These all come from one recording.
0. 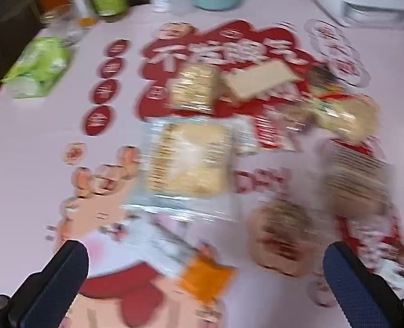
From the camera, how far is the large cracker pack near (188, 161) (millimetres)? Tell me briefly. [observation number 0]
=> Maybe 346 mm.
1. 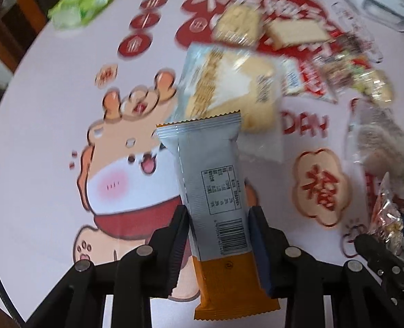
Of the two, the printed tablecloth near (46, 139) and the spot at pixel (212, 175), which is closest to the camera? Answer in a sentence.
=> That's the spot at pixel (212, 175).
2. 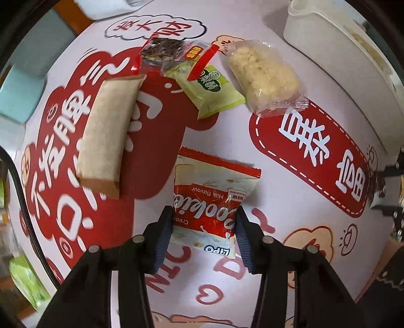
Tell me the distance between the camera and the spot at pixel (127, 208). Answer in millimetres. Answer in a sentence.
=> I'd say 133 mm.
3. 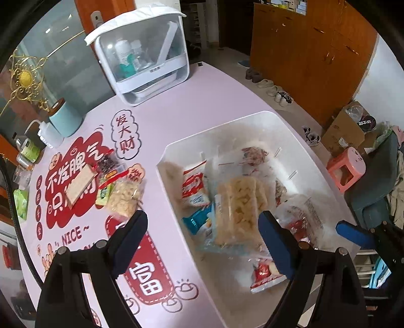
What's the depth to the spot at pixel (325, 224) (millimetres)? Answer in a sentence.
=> I'd say 211 mm.
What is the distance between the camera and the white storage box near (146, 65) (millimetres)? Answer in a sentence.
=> The depth is 362 mm.
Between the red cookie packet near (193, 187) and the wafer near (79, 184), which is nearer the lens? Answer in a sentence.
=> That would be the red cookie packet.
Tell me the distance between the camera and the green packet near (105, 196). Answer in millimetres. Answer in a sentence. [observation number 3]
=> The depth is 294 mm.
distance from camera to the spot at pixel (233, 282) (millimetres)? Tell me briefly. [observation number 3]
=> Around 216 mm.
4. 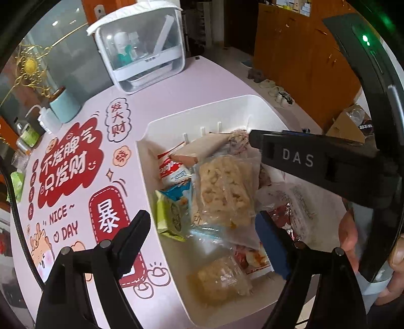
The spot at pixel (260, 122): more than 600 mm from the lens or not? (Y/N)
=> N
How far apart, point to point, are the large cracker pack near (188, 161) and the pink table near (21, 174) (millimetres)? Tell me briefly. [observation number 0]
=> ~283 mm
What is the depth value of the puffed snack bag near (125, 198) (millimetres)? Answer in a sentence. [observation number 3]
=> That's 279 mm.
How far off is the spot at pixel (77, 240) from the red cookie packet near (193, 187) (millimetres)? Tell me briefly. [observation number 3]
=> ~325 mm
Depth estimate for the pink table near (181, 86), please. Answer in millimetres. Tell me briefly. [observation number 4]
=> Depth: 435 mm.
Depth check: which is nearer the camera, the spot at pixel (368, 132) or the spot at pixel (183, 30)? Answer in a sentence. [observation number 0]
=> The spot at pixel (368, 132) is closer.
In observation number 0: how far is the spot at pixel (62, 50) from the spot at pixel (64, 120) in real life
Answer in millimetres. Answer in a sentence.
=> That's roughly 183 mm.
